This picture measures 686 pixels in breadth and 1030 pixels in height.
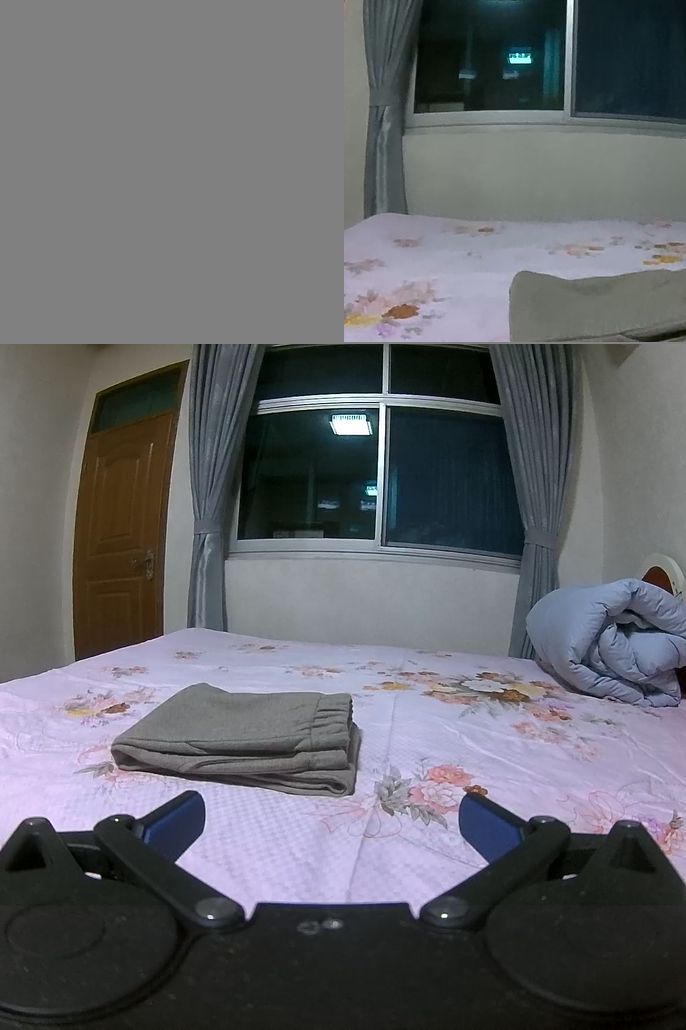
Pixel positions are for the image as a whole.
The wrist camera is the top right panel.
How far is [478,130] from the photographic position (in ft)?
6.711

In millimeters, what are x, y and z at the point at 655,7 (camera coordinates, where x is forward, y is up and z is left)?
(2061, 930, -717)

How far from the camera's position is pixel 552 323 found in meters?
0.419

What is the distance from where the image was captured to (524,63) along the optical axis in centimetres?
210.5

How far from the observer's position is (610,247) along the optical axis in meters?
1.008

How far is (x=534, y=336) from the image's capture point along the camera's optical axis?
1.274 feet

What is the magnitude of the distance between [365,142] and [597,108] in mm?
1185

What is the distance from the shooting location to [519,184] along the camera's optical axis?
2010mm

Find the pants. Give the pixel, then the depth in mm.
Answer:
[623, 320], 414 mm

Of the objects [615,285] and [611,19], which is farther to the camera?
[611,19]

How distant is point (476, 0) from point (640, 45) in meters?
0.896

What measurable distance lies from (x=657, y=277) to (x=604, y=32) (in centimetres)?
179.5

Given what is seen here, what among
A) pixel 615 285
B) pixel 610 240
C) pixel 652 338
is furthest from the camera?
pixel 610 240

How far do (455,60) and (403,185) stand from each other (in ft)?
2.278

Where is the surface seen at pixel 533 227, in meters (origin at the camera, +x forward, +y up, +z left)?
(1.306, -0.180, -0.061)

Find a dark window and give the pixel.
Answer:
[567, 32]

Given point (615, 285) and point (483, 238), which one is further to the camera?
point (483, 238)

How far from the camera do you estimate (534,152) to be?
2020mm

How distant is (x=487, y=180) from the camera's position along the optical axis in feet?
6.626
